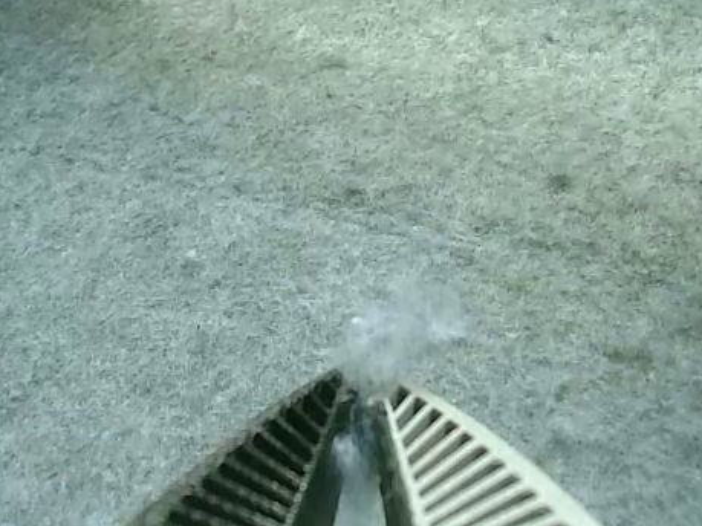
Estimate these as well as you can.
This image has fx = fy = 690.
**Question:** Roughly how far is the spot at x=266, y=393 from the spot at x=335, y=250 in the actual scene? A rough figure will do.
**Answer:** approx. 52 millimeters

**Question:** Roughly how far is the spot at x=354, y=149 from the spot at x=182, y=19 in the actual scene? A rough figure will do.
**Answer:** approx. 119 millimeters

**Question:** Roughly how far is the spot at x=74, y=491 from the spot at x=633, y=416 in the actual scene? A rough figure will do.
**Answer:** approx. 155 millimeters

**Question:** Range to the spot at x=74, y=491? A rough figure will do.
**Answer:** approx. 200 millimeters

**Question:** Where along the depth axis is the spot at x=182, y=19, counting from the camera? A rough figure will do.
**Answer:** approx. 311 millimeters

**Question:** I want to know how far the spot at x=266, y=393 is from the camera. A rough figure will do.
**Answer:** approx. 203 millimeters

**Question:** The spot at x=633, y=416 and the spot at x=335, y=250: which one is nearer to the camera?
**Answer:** the spot at x=633, y=416

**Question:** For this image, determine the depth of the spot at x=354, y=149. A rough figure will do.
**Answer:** approx. 247 millimeters

